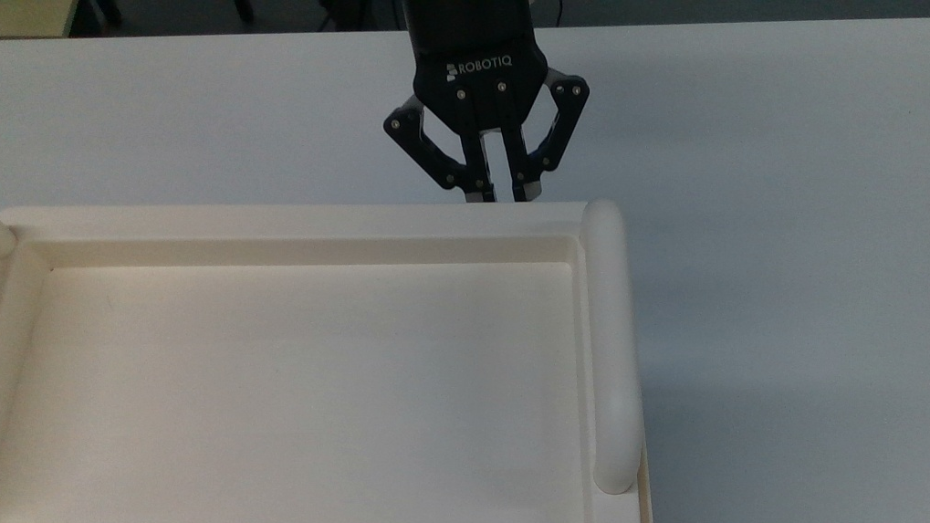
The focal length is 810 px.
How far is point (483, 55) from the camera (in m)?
0.49
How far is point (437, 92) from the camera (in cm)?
49.9
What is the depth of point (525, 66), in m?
0.49
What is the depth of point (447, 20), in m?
0.46
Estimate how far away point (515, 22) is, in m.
0.47
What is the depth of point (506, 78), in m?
0.49
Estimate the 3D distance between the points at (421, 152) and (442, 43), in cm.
7.4
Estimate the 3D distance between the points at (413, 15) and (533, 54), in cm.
7.4
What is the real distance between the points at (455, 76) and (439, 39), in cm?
3.3
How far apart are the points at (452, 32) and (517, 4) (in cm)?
4.2
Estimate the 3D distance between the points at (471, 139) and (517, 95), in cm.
3.9
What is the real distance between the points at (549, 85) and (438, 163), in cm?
8.5
